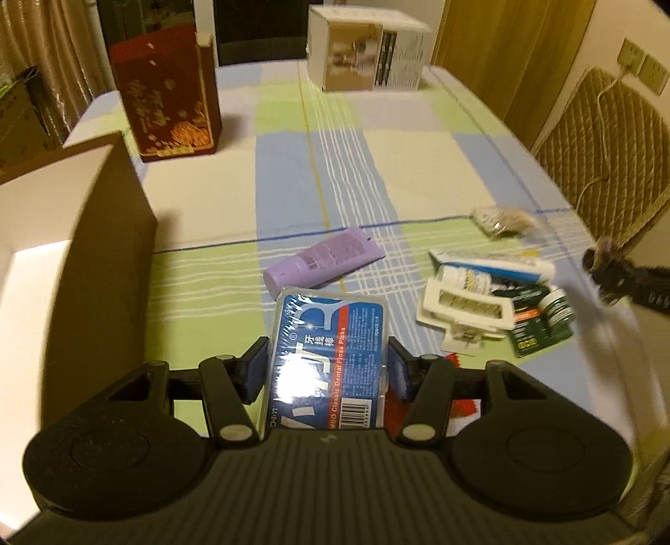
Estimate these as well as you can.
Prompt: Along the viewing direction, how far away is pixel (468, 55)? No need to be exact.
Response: 59 centimeters

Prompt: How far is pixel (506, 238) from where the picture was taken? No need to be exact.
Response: 33 centimeters

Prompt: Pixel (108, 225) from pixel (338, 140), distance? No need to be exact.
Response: 31 centimeters

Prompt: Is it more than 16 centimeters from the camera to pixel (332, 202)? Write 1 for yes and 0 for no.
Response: 1

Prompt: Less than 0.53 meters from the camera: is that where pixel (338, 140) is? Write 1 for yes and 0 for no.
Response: 1

